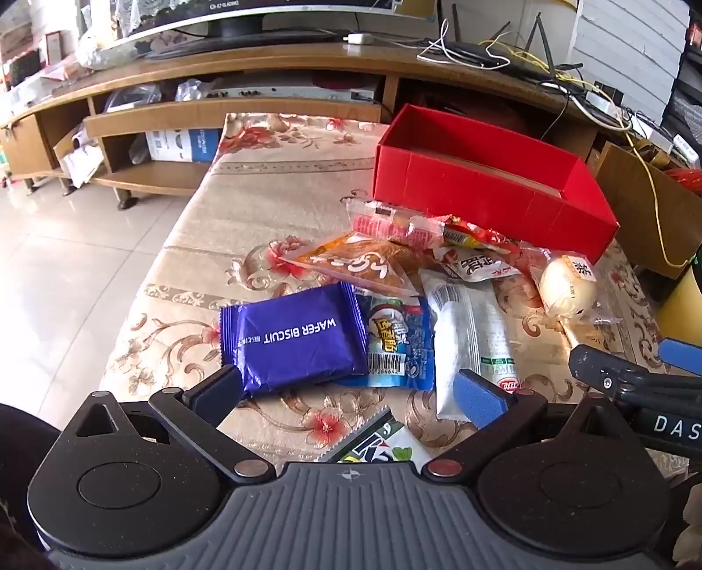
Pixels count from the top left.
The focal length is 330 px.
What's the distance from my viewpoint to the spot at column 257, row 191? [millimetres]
352 millimeters
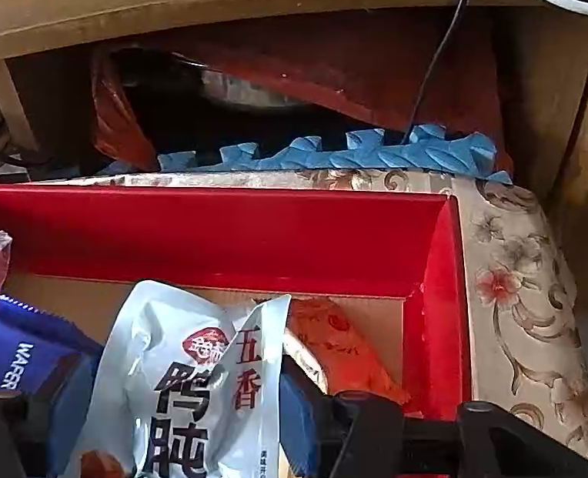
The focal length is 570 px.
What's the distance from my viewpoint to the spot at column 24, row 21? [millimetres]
301 millimeters
